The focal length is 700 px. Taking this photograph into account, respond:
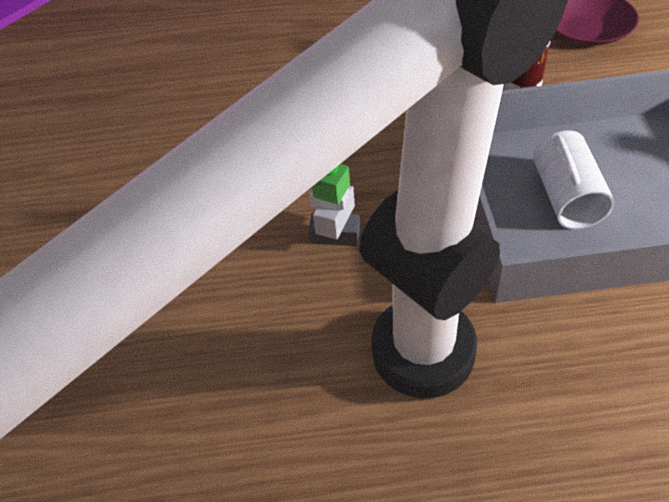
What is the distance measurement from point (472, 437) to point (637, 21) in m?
0.768

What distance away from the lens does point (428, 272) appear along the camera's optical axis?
61.6cm

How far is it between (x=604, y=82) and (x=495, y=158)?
7.16 inches

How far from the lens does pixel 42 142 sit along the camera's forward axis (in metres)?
1.097

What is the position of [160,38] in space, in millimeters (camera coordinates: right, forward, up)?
(-310, 1250, 379)

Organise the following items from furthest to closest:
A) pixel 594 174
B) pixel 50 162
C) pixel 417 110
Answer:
pixel 50 162 > pixel 594 174 > pixel 417 110

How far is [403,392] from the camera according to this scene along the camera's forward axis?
2.551ft

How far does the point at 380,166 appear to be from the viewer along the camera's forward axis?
1.011 m

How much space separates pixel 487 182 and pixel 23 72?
0.821 metres

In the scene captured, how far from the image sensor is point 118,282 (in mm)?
374

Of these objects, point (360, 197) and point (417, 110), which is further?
point (360, 197)

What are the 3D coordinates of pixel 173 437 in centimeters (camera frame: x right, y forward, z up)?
(-17.7, 77.1, -20.6)

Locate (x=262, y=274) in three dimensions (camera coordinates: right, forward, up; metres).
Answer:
(-0.094, 0.904, -0.030)

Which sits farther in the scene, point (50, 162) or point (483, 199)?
point (50, 162)

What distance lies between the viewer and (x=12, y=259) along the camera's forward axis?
0.950 m

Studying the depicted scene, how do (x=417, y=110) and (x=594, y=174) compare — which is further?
(x=594, y=174)

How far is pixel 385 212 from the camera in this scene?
647 millimetres

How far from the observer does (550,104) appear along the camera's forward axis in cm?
100.1

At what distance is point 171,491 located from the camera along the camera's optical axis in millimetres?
734

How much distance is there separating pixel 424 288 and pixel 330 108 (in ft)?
0.840

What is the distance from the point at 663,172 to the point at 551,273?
11.05 inches

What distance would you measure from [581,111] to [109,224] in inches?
32.37

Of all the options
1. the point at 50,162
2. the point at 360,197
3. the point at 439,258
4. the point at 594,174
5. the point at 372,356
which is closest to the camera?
the point at 439,258
